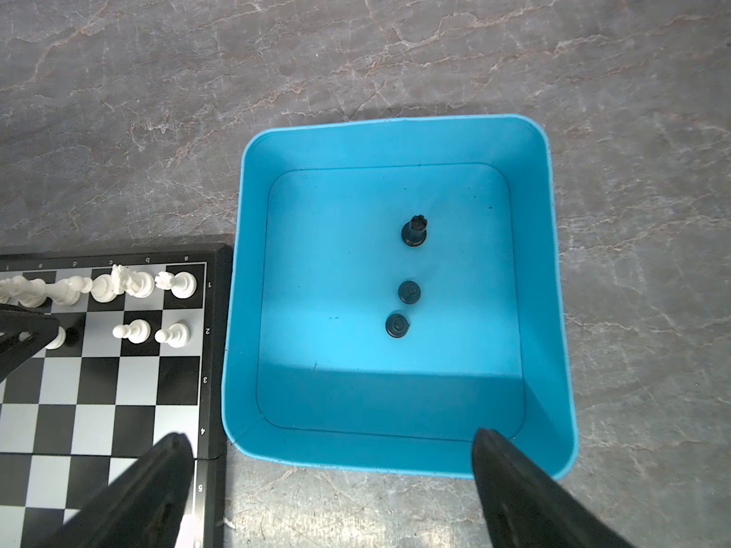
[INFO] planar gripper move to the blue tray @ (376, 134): 3 centimeters to the right; 7 centimeters up
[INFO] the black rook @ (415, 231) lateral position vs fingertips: 6 centimeters to the right
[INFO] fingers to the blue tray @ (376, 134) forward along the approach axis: 15 centimeters
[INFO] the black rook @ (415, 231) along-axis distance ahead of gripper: 13 centimeters
